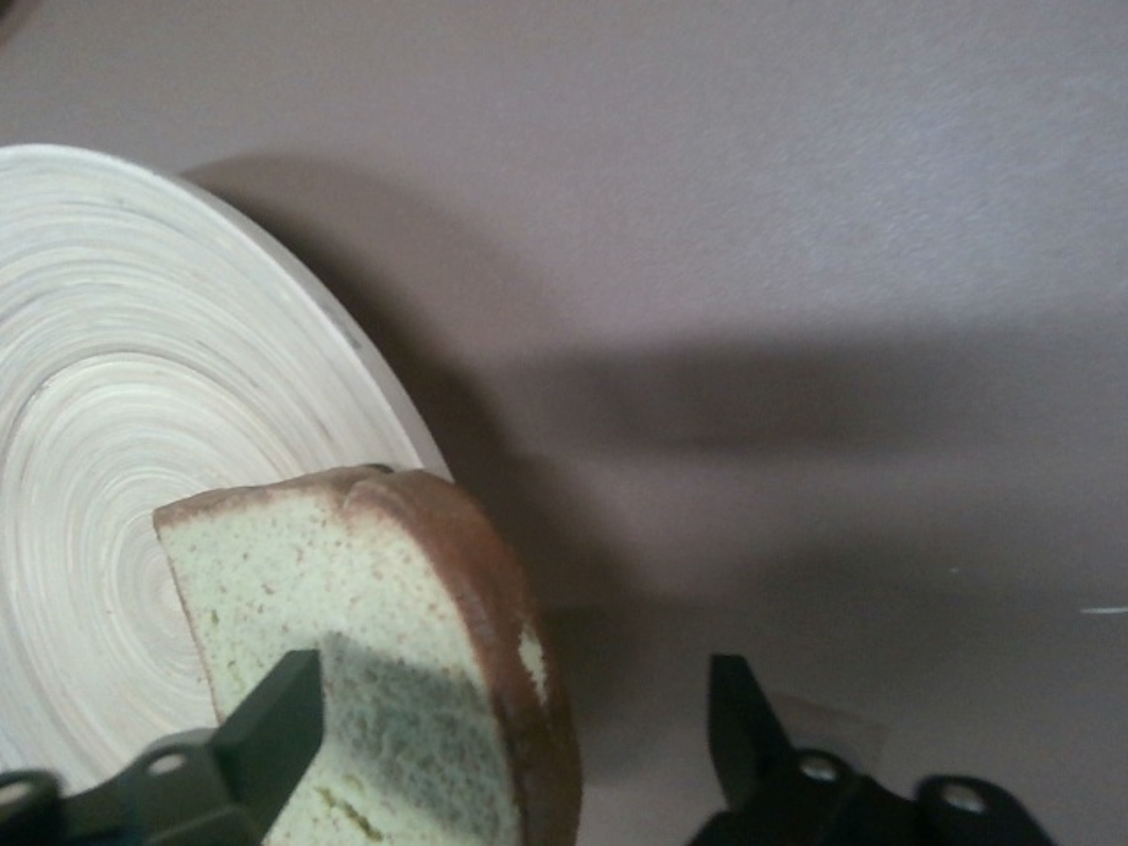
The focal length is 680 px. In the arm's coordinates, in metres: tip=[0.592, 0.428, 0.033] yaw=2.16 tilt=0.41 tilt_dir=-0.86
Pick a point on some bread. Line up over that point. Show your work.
Bread: at (378, 568)
Going straight down, the gripper lands at: (523, 674)
Gap right in the image ≈ -0.021 m
Gap up in the image ≈ 0.033 m
Image right, in the arm's axes = (cos(yaw), sin(yaw)) = (cos(2.16), sin(2.16)) = (-0.556, 0.831)
Image up, in the arm's axes = (-sin(yaw), cos(yaw)) = (-0.831, -0.556)
Move = gap right × image right + gap up × image up = -0.021 × (-0.556, 0.831) + 0.033 × (-0.831, -0.556) = (-0.016, -0.036) m
Target = tip + move = (0.592, 0.428) + (-0.016, -0.036) = (0.576, 0.392) m
Length of the move = √((-0.016)² + (-0.036)²) = 0.039 m
Lined up before moving (within 0.02 m)? 0.039 ≥ 0.02, so no
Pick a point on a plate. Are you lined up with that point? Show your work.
Plate: at (178, 362)
Going straight down, the gripper lands at: (523, 674)
Gap right in the image ≈ -0.124 m
Gap up in the image ≈ 0.071 m
Image right, in the arm's axes = (cos(yaw), sin(yaw)) = (cos(2.16), sin(2.16)) = (-0.556, 0.831)
Image up, in the arm's axes = (-sin(yaw), cos(yaw)) = (-0.831, -0.556)
Move = gap right × image right + gap up × image up = -0.124 × (-0.556, 0.831) + 0.071 × (-0.831, -0.556) = (0.010, -0.143) m
Target = tip + move = (0.592, 0.428) + (0.010, -0.143) = (0.602, 0.285) m
Length of the move = √(0.010² + (-0.143)²) = 0.143 m
Lined up (within 0.02 m)? 0.143 ≥ 0.02, so no
